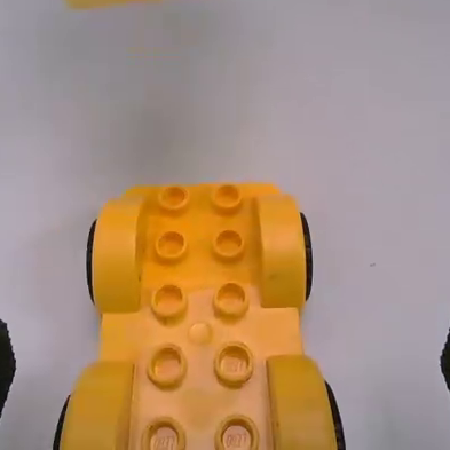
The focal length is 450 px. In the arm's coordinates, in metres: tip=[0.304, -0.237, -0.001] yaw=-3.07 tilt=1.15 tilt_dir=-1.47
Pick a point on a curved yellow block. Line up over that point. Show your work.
Curved yellow block: at (302, 426)
Spot straight below the gripper: (232, 362)
Offset right in the picture: about 0.015 m
Offset up in the picture: about -0.014 m
Picture right, in the arm's axes = (cos(yaw), sin(yaw)) = (cos(-3.07), sin(-3.07)) = (-0.997, -0.072)
Picture up, in the arm's axes = (-sin(yaw), cos(yaw)) = (0.072, -0.997)
Move = offset right * picture right + offset up * picture up = 0.015 * (-0.997, -0.072) + (-0.014) * (0.072, -0.997) = (-0.016, 0.013) m
Goal = tip + move = (0.304, -0.237) + (-0.016, 0.013) = (0.288, -0.224) m
Distance to move = sqrt((-0.016)^2 + 0.013^2) = 0.021 m
Lined up already (within 0.02 m)? 0.021 >= 0.02, so no
